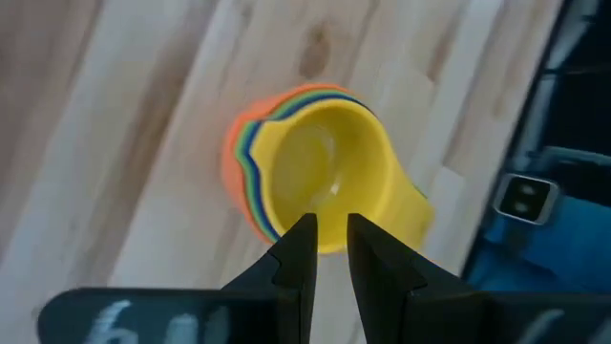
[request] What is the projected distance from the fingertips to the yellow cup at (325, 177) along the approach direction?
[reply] Roughly 75 mm
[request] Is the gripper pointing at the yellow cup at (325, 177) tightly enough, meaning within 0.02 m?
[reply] Yes
